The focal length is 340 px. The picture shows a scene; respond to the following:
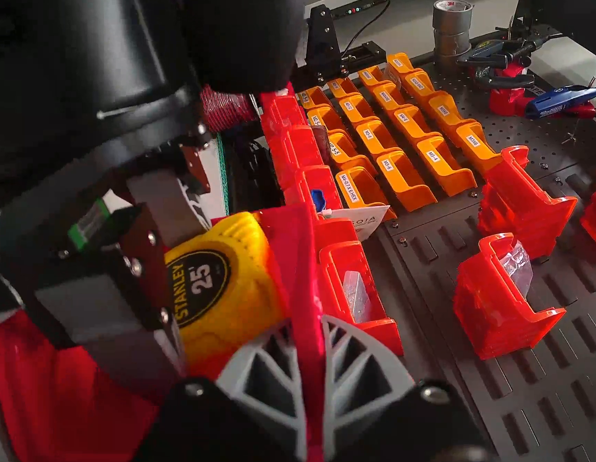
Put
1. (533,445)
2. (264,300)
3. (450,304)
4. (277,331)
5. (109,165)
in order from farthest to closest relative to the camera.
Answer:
(450,304) → (533,445) → (264,300) → (277,331) → (109,165)

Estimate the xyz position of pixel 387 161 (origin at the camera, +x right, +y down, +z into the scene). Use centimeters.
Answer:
(15.2, -11.8, 56.2)

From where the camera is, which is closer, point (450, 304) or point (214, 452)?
point (214, 452)

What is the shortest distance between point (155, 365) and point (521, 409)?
0.458 m

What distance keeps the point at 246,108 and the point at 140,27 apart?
1.478 feet

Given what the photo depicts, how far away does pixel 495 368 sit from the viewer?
1.340ft

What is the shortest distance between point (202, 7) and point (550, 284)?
552mm

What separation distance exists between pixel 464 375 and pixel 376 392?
1.370ft

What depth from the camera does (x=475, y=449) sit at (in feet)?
0.186

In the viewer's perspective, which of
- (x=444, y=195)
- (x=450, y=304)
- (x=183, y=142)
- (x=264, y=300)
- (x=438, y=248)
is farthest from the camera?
(x=444, y=195)

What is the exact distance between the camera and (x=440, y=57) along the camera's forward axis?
0.766 m

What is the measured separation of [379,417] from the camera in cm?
6.9

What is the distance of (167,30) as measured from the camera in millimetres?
90

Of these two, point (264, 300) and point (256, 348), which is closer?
point (256, 348)

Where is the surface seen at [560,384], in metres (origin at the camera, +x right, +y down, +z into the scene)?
(0.336, 0.198, 0.370)

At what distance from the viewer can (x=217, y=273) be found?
14.3 centimetres

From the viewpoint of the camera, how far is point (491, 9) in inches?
43.34

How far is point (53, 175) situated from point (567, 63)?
4.038 ft

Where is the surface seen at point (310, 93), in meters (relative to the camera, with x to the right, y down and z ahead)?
(0.026, -0.309, 0.743)

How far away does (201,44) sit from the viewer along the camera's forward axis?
0.304 ft

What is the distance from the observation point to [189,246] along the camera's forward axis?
0.536 feet

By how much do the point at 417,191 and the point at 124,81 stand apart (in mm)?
504

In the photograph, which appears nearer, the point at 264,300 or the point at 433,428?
the point at 433,428
